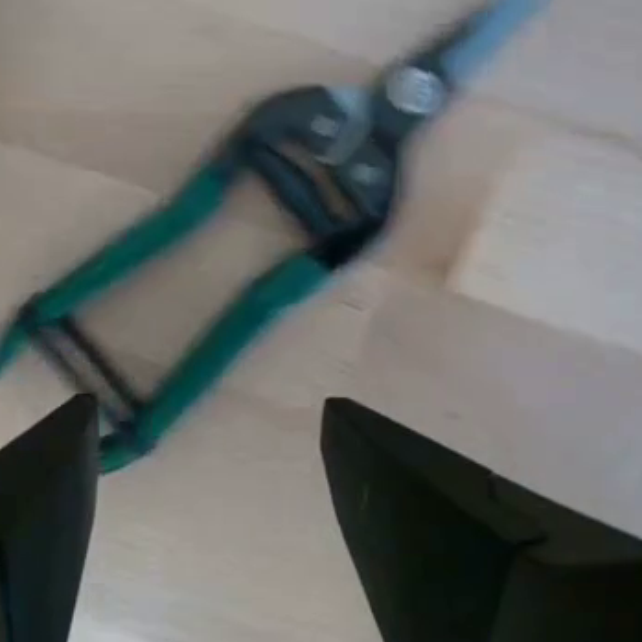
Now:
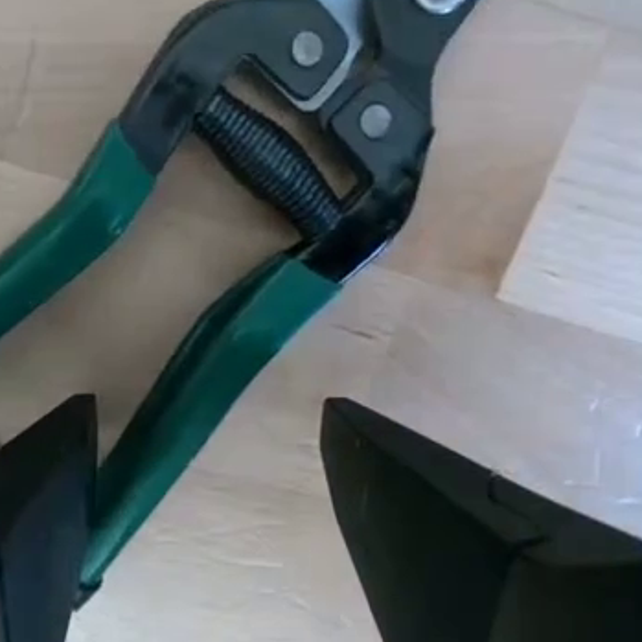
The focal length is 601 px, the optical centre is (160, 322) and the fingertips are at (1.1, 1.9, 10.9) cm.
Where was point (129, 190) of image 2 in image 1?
[206, 204]
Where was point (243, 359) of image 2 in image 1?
[267, 318]
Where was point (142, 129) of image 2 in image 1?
[219, 168]
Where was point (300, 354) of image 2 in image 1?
[309, 317]
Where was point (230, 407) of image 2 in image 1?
[256, 349]
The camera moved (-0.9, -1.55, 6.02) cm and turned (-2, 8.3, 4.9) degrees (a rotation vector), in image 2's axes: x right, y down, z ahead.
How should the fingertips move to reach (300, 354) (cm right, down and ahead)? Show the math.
Match in image 1: (309, 317)
Lens distortion: small
With the camera's turn undone = (309, 317) rotated by (2, -8.3, -4.9) degrees = (218, 288)
Shift in x = 218 - 300 = -82 px
Pixels from centre = 218 - 160 = 58 px
Depth = (focal length · move right - pixels from centre · move ahead) / shift = (601 · (-0.9) - 58 · 6.02) / (-82) = (-540.9 - 349.16) / (-82) = -890.06 / (-82) = 10.9 cm
Right of the camera = (x - centre x) · depth / focal length = (300 - 160) · 10.9 / 601 = 2.5 cm
Down from the camera = (y - centre y) · depth / focal length = (354 - 322) · 10.9 / 601 = 0.6 cm
From the fingertips = (right, down, depth) - fingertips = (2.5, 0.6, 10.9) - (1.1, 1.9, 10.9) = (1.4, -1.3, 0.0) cm
Is that point where the fingertips would close? maybe
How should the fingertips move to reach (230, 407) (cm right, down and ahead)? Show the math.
Match in image 1: (256, 349)
Lens distortion: small
With the camera's turn undone = (256, 349) rotated by (2, -8.3, -4.9) degrees = (169, 323)
Shift in y = 323 - 407 = -84 px
Pixels from centre = 323 - 322 = 1 px
Depth = (focal length · move down - pixels from centre · move ahead) / shift = (601 · (-1.55) - 1 · 6.02) / (-84) = (-931.55 - 6.02) / (-84) = -937.57 / (-84) = 11.2 cm
Right of the camera = (x - centre x) · depth / focal length = (230 - 160) · 11.2 / 601 = 1.3 cm
Down from the camera = (y - centre y) · depth / focal length = (407 - 322) · 11.2 / 601 = 1.6 cm
From the fingertips = (right, down, depth) - fingertips = (1.3, 1.6, 11.2) - (1.1, 1.9, 10.9) = (0.2, -0.3, 0.3) cm
Is that point where the fingertips would close? yes
